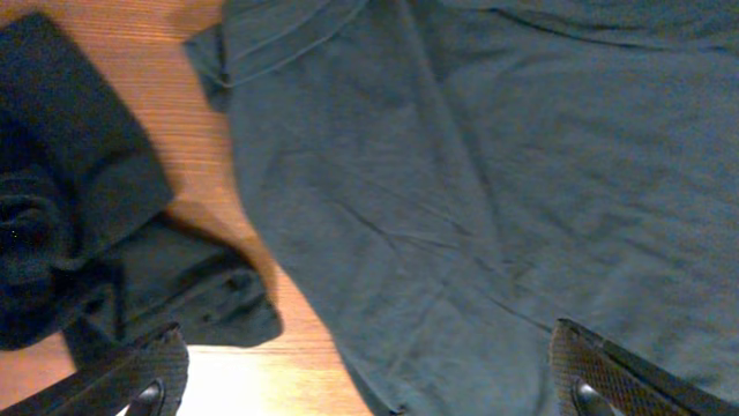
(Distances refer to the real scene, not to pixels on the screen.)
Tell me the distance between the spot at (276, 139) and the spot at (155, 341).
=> approx. 24.6 centimeters
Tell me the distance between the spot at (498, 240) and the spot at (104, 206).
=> approx. 31.8 centimeters
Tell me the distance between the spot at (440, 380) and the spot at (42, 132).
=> approx. 38.9 centimeters
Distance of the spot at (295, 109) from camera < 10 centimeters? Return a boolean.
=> false
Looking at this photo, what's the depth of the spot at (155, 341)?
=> approx. 8.2 centimeters
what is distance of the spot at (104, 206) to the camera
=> approx. 28.9 centimeters
